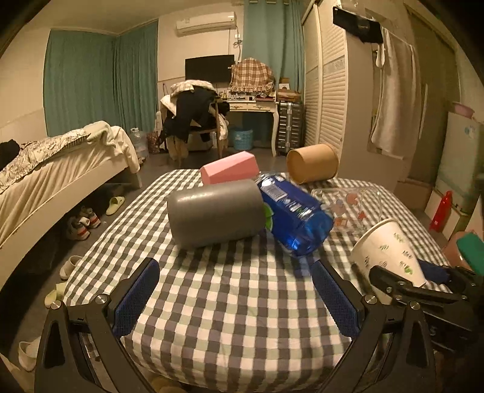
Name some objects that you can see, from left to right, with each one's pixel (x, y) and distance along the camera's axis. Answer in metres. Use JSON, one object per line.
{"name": "clear plastic container", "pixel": [138, 138], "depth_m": 2.222}
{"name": "gray cylinder", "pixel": [205, 215], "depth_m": 0.190}
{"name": "black monitor", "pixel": [215, 69], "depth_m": 2.083}
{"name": "pink block", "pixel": [242, 165], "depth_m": 0.329}
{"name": "blue trash bin", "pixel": [243, 139], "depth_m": 2.378}
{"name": "silver suitcase", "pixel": [289, 136], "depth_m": 2.105}
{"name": "blue plastic bottle", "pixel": [294, 218], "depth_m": 0.177}
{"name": "brown cylinder", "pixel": [319, 162], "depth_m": 0.339}

